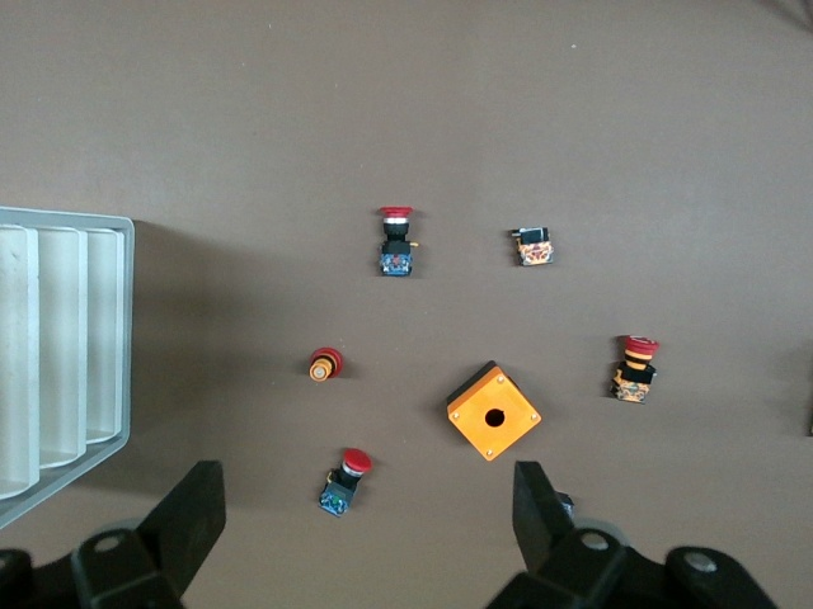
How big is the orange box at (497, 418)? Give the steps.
True size ≈ 8.5 cm
Opposite edges: (466, 383), (516, 440)
Size in the image = sqrt((516 - 466)^2 + (440 - 383)^2) = 76 px
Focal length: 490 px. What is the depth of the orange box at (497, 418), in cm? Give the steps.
Distance = focal length * true size / size in the image = 490 * 8.5 / 76 = 54.8 cm
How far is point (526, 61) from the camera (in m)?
0.549
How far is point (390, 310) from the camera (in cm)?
59.2
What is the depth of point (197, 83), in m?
0.561
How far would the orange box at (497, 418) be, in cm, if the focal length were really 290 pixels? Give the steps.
Distance = focal length * true size / size in the image = 290 * 8.5 / 76 = 32.4 cm
